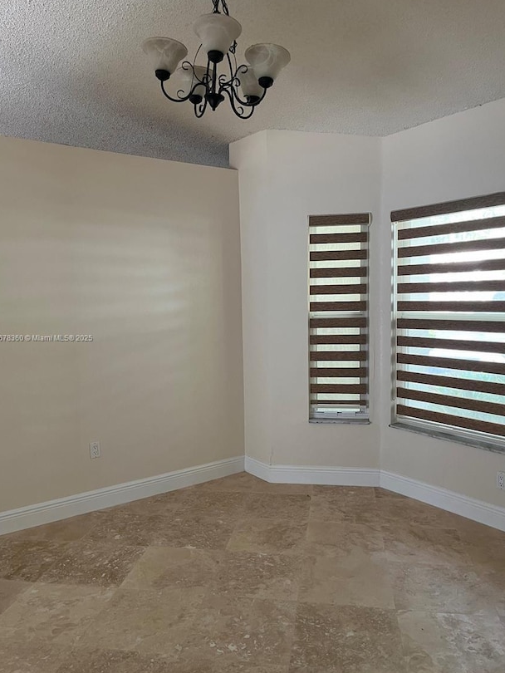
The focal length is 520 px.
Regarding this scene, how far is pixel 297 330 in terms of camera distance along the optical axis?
4.16m

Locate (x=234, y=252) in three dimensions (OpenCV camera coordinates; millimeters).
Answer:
(-152, -711, 4408)

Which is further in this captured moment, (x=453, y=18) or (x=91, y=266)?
(x=91, y=266)

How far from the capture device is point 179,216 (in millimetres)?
4091

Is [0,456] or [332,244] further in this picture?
[332,244]

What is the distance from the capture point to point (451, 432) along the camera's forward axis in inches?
145

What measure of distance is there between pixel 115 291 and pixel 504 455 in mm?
2899

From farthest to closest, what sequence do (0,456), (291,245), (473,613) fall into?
1. (291,245)
2. (0,456)
3. (473,613)

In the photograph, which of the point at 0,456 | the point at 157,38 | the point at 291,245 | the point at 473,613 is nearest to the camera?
the point at 157,38

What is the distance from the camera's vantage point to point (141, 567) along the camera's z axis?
2957 mm

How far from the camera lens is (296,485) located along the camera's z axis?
4165 mm

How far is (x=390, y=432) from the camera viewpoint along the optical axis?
4.05 metres

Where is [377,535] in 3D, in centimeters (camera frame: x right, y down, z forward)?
(80, 127, 330)

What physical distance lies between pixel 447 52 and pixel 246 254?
2142mm

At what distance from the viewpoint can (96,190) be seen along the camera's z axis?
3692mm

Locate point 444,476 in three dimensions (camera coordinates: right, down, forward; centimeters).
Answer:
(137, 100, 369)

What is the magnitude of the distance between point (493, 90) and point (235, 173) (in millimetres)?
2011

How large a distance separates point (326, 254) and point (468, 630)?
2669 mm

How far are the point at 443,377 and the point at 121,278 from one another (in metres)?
2.44

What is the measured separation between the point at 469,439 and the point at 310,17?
9.02 ft

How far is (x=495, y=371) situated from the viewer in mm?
3378

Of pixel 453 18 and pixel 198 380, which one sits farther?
pixel 198 380

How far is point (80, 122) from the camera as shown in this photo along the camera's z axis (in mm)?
3772
